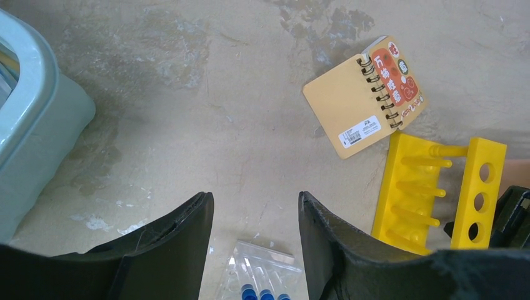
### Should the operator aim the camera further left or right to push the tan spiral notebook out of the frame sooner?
left

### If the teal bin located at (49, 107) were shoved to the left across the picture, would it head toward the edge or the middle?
the edge

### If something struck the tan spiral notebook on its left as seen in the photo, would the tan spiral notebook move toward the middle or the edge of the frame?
the edge

